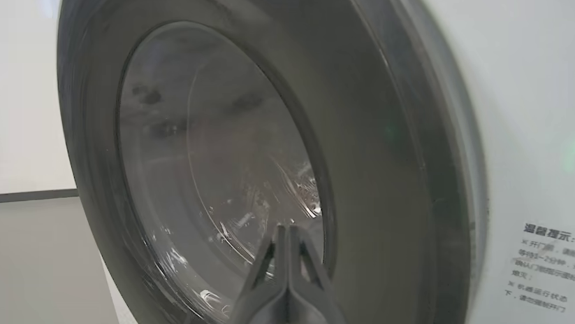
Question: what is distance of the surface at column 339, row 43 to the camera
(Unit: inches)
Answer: About 5.2 inches

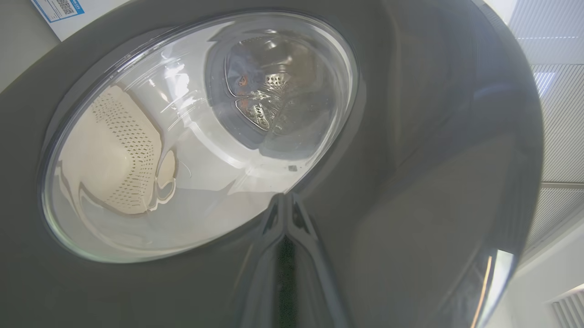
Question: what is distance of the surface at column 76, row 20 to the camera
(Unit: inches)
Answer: About 15.3 inches

